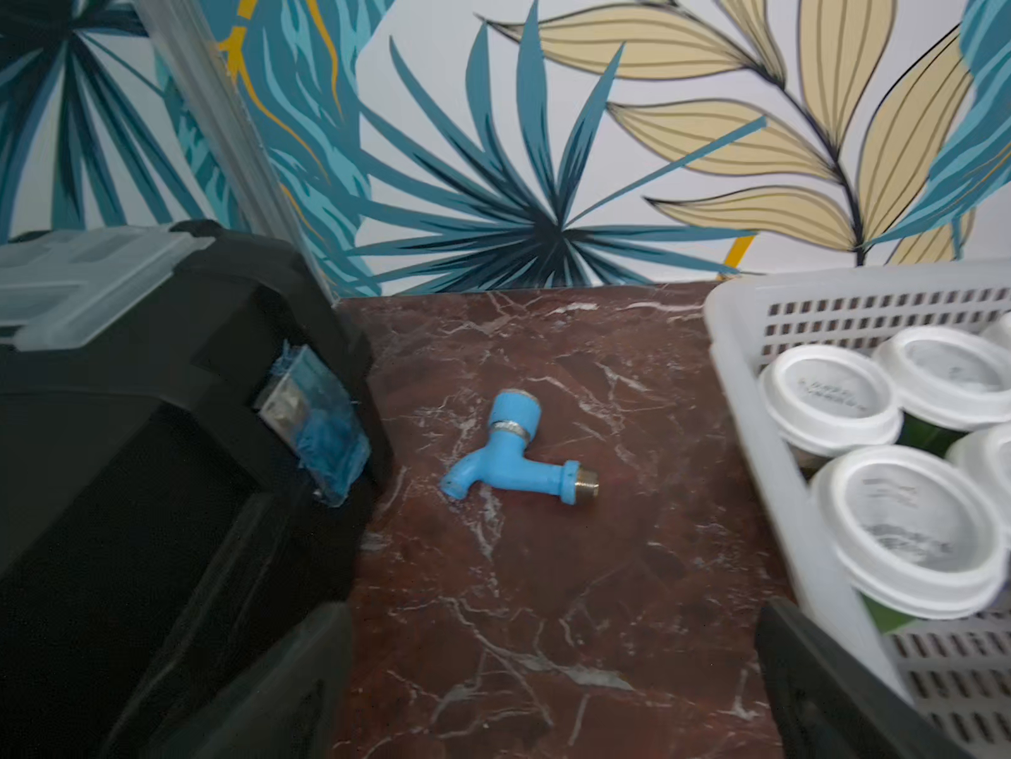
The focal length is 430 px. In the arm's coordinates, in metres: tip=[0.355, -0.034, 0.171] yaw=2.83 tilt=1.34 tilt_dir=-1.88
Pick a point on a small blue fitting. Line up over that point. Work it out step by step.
Small blue fitting: at (511, 453)
Spot straight below the gripper: below the image
Error right in the image ≈ -0.033 m
Error up in the image ≈ 0.157 m
Image right, in the arm's axes = (cos(yaw), sin(yaw)) = (cos(2.83), sin(2.83)) = (-0.952, 0.307)
Image up, in the arm's axes = (-sin(yaw), cos(yaw)) = (-0.307, -0.952)
Move = error right · image right + error up · image up = -0.033 · (-0.952, 0.307) + 0.157 · (-0.307, -0.952) = (-0.017, -0.160) m
Target = tip + move = (0.355, -0.034) + (-0.017, -0.160) = (0.338, -0.194) m
Distance to move = √((-0.017)² + (-0.160)²) = 0.161 m
Lined up before the move (within 0.02 m)? 0.161 ≥ 0.02, so no
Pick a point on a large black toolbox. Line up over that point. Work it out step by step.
Large black toolbox: at (112, 460)
Spot straight below the gripper: below the image
Error right in the image ≈ -0.136 m
Error up in the image ≈ 0.044 m
Image right, in the arm's axes = (cos(yaw), sin(yaw)) = (cos(2.83), sin(2.83)) = (-0.952, 0.307)
Image up, in the arm's axes = (-sin(yaw), cos(yaw)) = (-0.307, -0.952)
Move = error right · image right + error up · image up = -0.136 · (-0.952, 0.307) + 0.044 · (-0.307, -0.952) = (0.116, -0.084) m
Target = tip + move = (0.355, -0.034) + (0.116, -0.084) = (0.471, -0.118) m
Distance to move = √(0.116² + (-0.084)²) = 0.143 m
Lined up before the move (within 0.02 m)? 0.143 ≥ 0.02, so no
